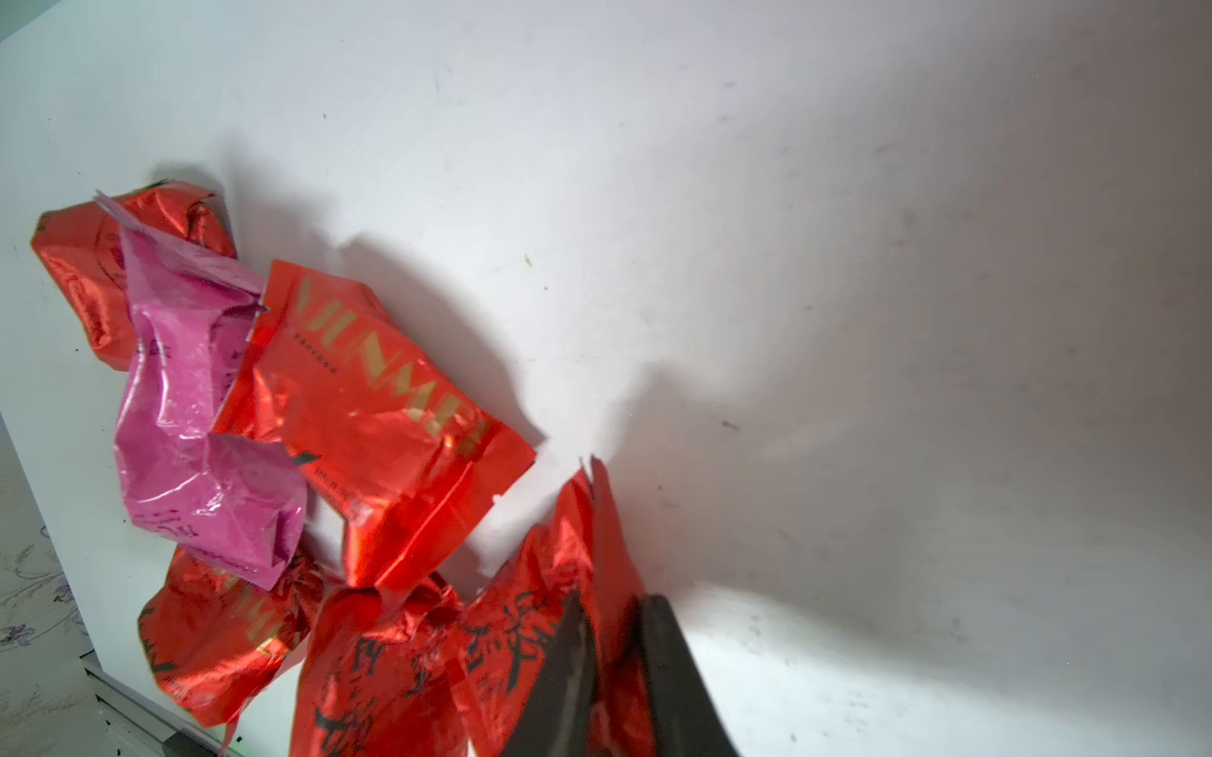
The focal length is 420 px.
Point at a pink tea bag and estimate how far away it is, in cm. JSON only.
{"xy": [212, 490], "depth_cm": 13.5}
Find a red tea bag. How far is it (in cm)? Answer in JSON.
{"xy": [221, 629], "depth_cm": 15.6}
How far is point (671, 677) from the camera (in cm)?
6.9
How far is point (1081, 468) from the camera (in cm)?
7.1
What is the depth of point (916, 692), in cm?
9.0
